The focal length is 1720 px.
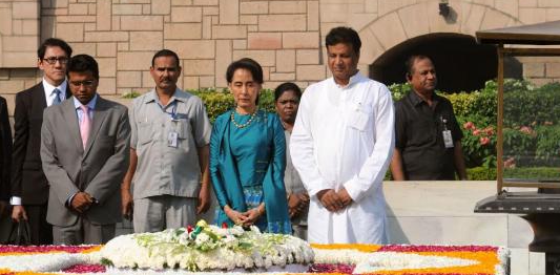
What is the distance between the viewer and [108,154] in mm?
11220

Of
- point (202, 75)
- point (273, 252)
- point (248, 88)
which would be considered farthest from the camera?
point (202, 75)

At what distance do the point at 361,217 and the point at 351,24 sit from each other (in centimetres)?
1154

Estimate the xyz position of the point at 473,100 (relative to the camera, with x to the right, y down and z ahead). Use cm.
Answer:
(205, -40, 1825)

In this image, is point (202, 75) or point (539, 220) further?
point (202, 75)

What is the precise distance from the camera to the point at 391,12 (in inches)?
864

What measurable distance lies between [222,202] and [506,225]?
8.05ft

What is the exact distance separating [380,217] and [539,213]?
1476 millimetres

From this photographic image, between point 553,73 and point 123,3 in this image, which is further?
point 123,3

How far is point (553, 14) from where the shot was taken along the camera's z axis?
71.2 feet

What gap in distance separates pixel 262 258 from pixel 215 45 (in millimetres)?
13856

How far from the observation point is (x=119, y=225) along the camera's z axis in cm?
1216

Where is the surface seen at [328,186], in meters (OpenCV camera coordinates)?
(0.30, 0.31, 10.75)

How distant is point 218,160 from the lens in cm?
1083

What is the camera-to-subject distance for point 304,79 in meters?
22.1

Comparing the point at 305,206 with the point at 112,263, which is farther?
the point at 305,206

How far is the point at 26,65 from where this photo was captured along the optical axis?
73.8 feet

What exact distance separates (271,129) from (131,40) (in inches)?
466

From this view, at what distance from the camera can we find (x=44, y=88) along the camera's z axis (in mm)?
11799

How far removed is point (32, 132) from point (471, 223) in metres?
3.14

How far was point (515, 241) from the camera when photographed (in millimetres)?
12196

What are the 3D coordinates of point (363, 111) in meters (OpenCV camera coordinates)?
(0.52, -0.16, 10.77)

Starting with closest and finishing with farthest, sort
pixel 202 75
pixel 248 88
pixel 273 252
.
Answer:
1. pixel 273 252
2. pixel 248 88
3. pixel 202 75
